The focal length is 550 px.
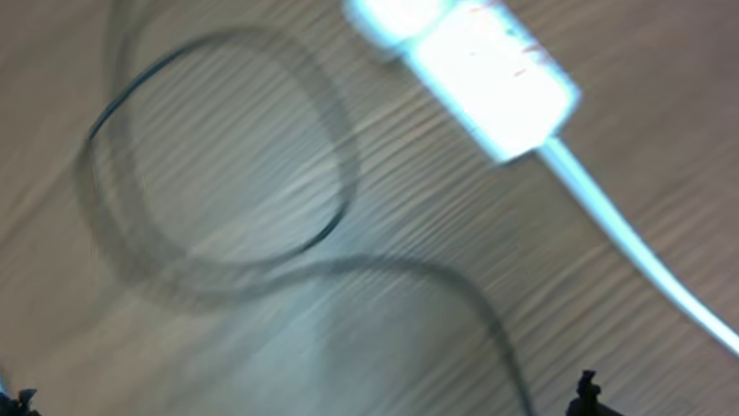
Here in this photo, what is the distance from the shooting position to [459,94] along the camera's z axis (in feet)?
1.239

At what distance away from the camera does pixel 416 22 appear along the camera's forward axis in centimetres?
35.5

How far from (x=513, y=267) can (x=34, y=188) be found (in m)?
0.361

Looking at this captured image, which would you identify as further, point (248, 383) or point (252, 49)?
point (252, 49)

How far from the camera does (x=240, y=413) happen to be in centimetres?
37.1

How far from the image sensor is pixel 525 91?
1.231 feet

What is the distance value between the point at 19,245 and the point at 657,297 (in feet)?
1.506

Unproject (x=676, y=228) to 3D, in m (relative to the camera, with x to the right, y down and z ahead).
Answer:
(0.202, 0.014, 0.390)

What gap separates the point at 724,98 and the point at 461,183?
184mm

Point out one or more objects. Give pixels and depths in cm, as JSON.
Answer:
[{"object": "socket", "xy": [463, 41], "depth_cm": 37.9}]

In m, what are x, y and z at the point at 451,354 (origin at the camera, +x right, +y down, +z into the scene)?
(0.055, 0.100, 0.379)

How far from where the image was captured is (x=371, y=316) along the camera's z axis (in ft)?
1.251

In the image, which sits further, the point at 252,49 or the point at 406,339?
the point at 252,49

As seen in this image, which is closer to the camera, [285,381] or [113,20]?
[285,381]

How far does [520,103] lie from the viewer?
1.230 ft

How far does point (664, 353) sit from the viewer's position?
0.380 meters

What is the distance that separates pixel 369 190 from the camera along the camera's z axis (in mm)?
392

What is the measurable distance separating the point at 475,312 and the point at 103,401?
274 mm
